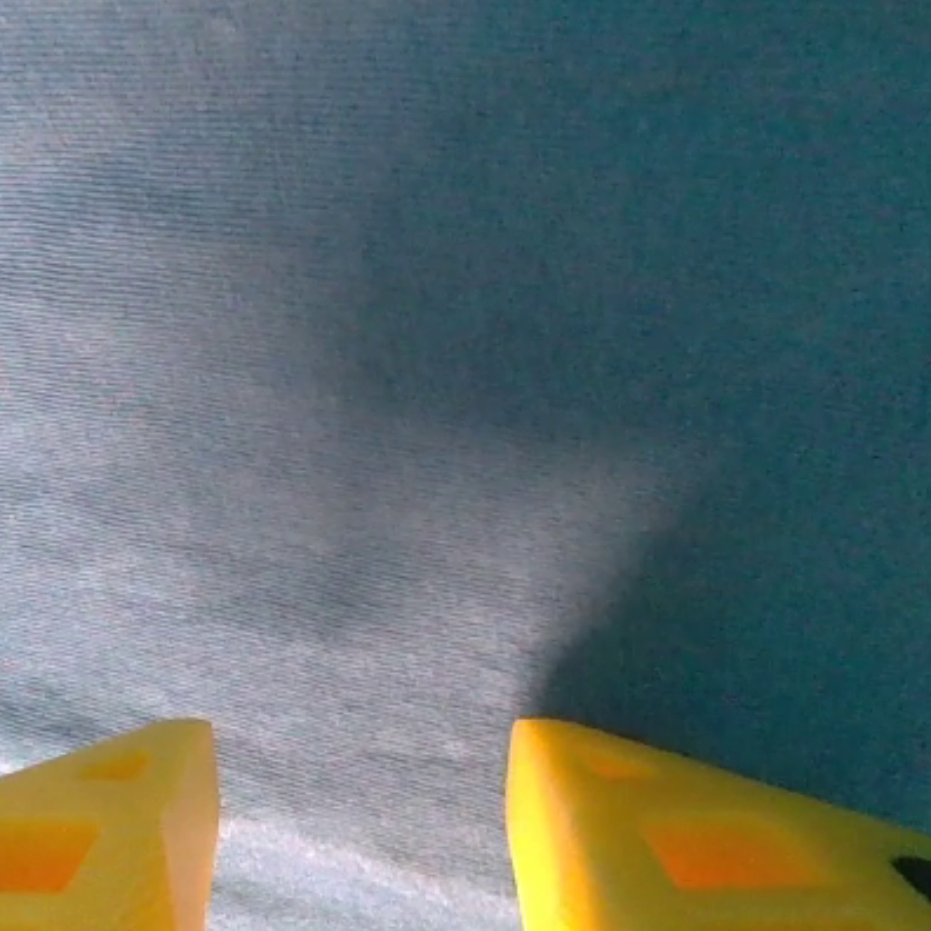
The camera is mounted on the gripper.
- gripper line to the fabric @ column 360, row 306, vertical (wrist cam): up: 44 mm
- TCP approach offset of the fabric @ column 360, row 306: 12 mm
